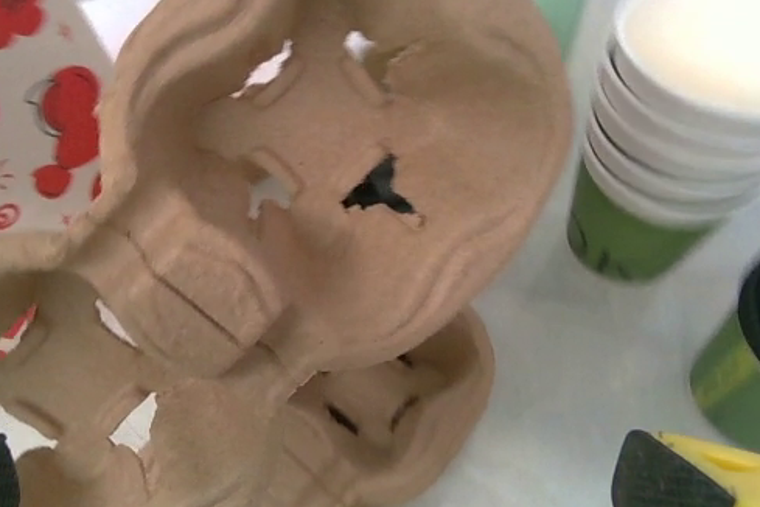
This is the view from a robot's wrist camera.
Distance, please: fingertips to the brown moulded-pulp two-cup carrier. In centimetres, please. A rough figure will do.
7 centimeters
